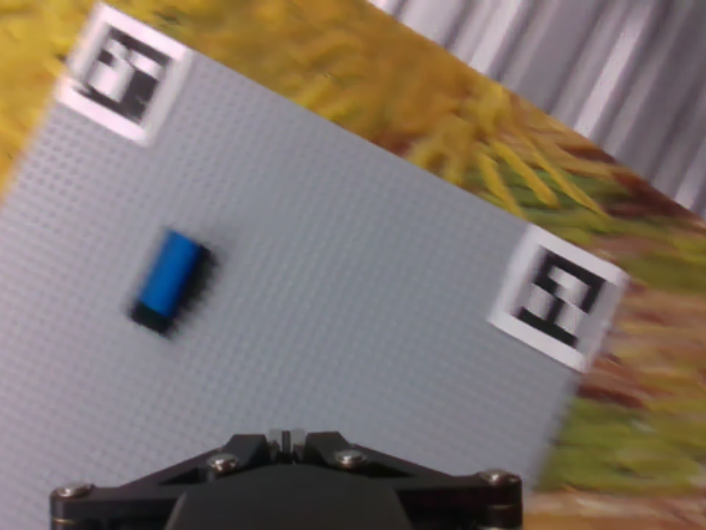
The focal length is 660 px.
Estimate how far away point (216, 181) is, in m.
0.439
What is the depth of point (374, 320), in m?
0.436
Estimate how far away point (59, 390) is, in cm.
43.1
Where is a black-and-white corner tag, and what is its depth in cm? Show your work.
Location: (564, 286)
Endpoints: (506, 273), (610, 325)
Size in pixels = √((610 − 506)² + (325 − 273)²) = 116 px
Physical size ≈ 7.6 cm
Distance = focal length × physical size / size in pixels = 660 × 7.6 / 116 = 43.2 cm
